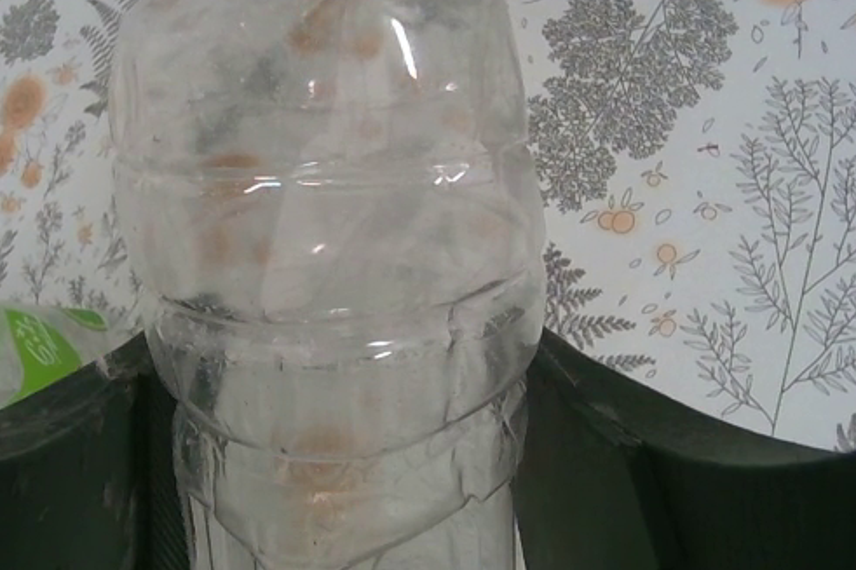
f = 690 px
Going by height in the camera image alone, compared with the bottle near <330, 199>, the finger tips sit lower.
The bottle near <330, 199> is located 8 cm from the end effector's fingertips.
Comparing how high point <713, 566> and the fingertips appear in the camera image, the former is lower.
